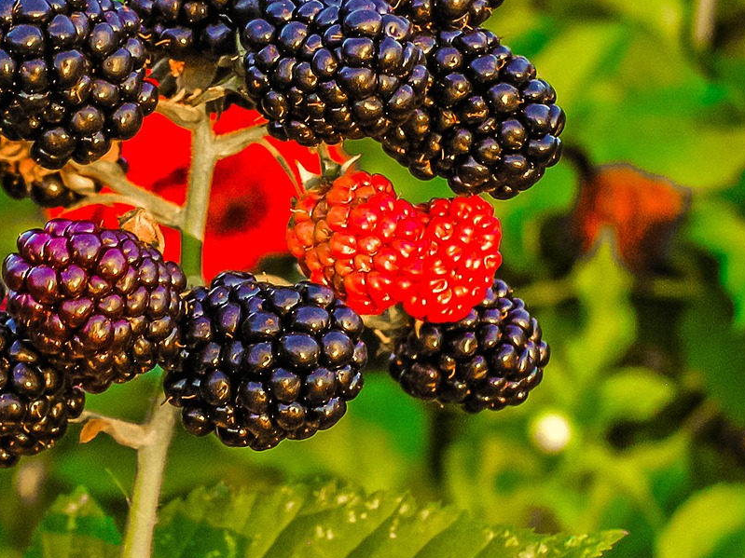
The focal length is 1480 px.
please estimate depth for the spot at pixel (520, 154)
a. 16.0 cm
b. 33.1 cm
a

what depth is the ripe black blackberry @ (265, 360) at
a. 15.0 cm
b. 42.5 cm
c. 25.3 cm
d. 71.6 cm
a

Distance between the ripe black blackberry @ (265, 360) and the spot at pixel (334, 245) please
1.9 cm

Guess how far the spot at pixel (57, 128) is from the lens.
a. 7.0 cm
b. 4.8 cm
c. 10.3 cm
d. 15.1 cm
d

